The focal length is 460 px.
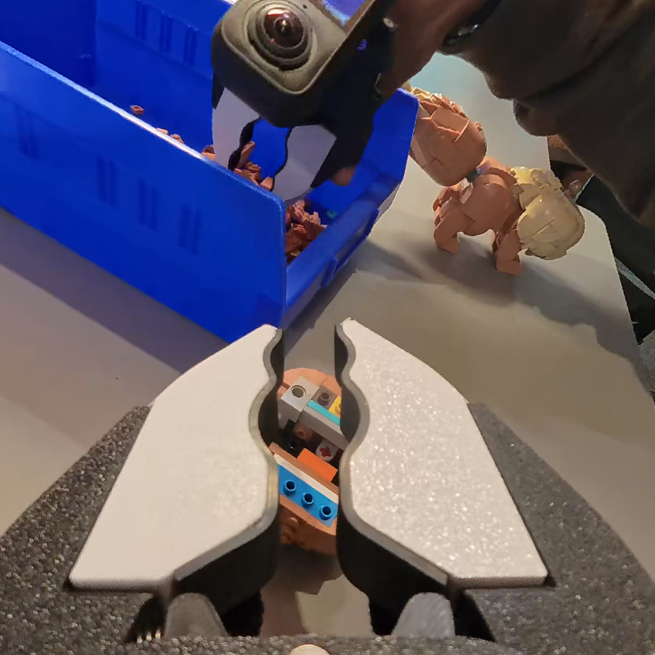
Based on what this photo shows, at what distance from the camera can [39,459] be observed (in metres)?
0.180

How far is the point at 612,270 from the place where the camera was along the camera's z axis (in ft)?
1.683

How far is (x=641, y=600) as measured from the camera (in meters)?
0.059

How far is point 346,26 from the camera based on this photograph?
0.614ft

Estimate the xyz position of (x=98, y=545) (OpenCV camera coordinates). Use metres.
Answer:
(-0.034, 0.032, 0.064)

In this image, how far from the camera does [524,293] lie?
16.27 inches

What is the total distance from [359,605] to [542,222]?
0.316 metres

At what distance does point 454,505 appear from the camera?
7.2 cm

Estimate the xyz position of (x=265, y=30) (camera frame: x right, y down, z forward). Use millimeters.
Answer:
(-23, -107, 177)

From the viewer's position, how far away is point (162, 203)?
21.1 centimetres

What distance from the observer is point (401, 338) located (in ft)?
1.028

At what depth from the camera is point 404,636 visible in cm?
5.4

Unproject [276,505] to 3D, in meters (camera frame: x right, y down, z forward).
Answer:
(-0.008, 0.029, 0.071)
